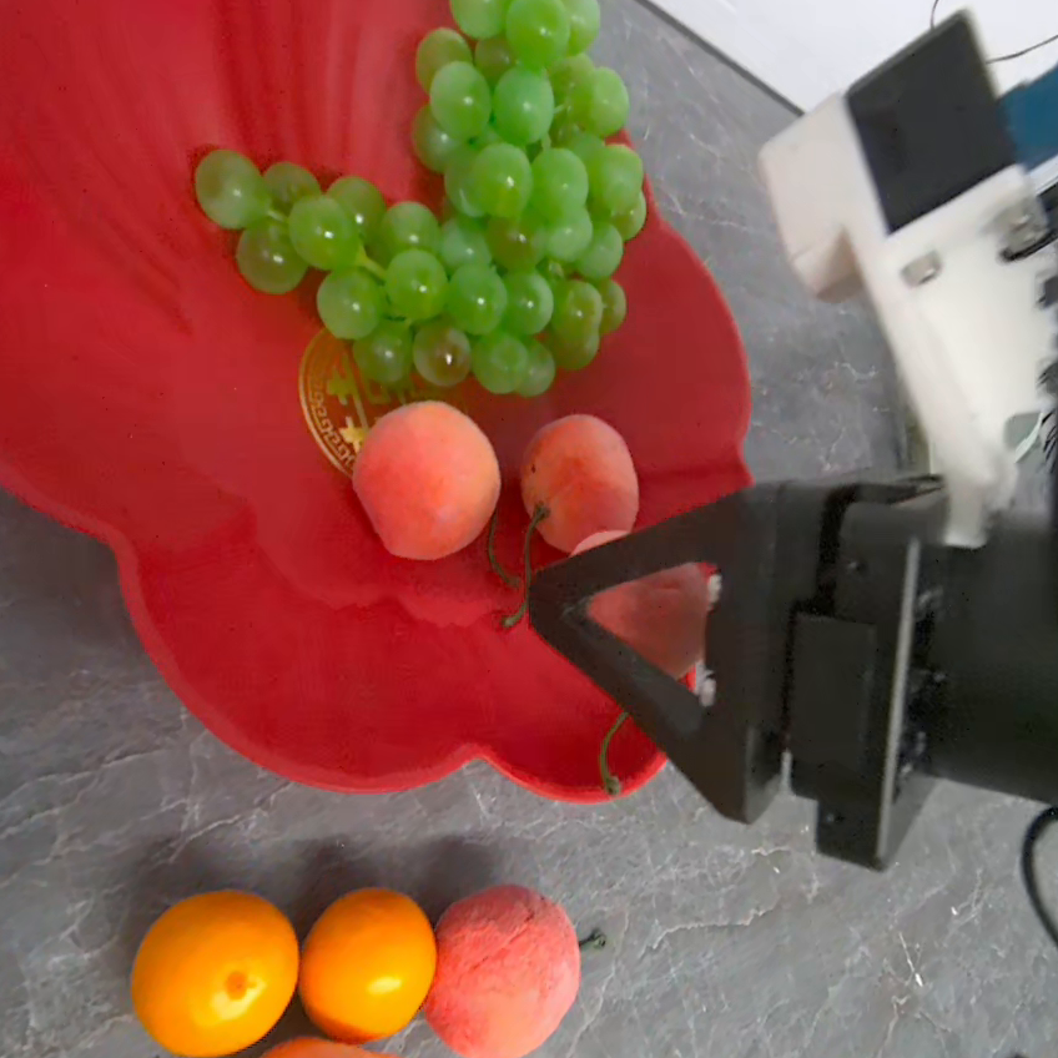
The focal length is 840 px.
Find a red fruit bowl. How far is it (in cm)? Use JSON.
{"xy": [146, 33], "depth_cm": 21.0}
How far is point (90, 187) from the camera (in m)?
0.204
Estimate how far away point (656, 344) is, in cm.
31.8
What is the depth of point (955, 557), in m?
0.166
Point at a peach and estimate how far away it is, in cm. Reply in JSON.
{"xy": [429, 469], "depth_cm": 22.9}
